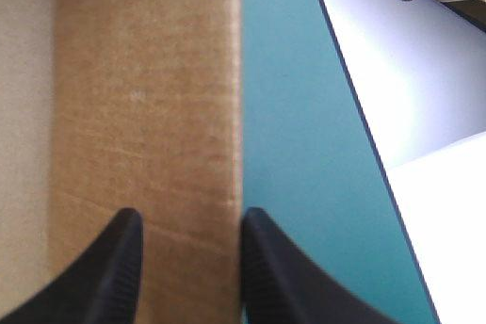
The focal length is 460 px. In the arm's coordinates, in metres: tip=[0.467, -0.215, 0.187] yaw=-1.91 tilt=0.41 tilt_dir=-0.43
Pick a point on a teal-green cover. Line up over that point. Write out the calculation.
Teal-green cover: pixel (311, 164)
Where the gripper would land: (170, 172)
Error right in the picture: about 0.065 m
Error up in the picture: about 0.017 m
Picture right, in the arm's axes = (cos(yaw), sin(yaw)) = (cos(-1.91), sin(-1.91)) = (-0.333, -0.943)
Picture up, in the arm's axes = (-sin(yaw), cos(yaw)) = (0.943, -0.333)
Move = error right * picture right + error up * picture up = 0.065 * (-0.333, -0.943) + 0.017 * (0.943, -0.333) = (-0.006, -0.067) m
Goal = tip + move = (0.467, -0.215) + (-0.006, -0.067) = (0.461, -0.282) m
Distance to move = sqrt((-0.006)^2 + (-0.067)^2) = 0.067 m
Lined up to begin with (within 0.02 m)? 0.067 >= 0.02, so no
